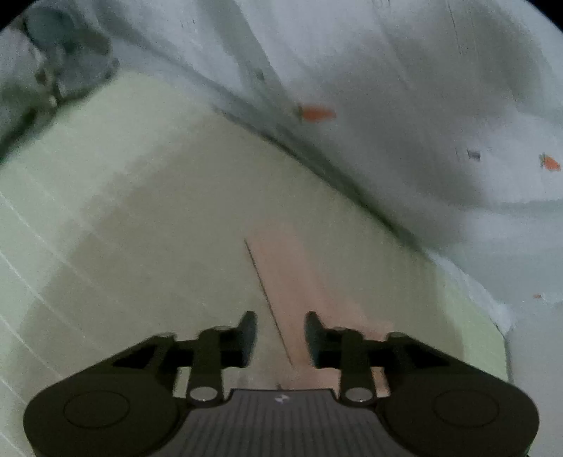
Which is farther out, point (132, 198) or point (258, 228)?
point (258, 228)
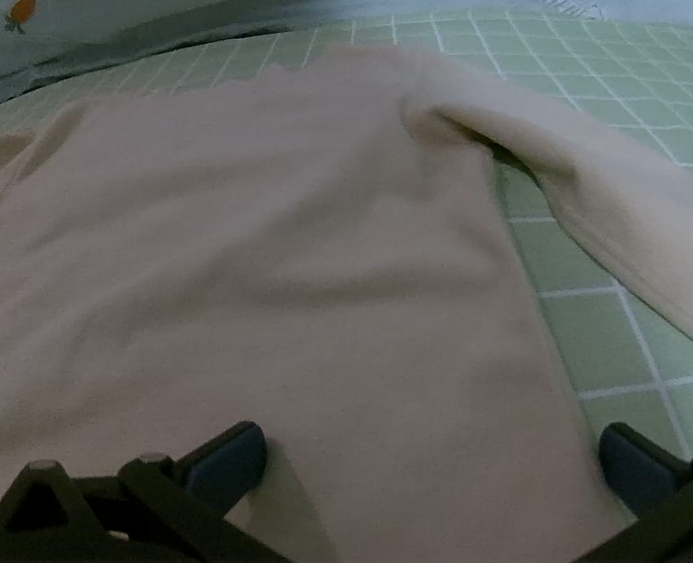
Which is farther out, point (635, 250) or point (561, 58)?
point (561, 58)
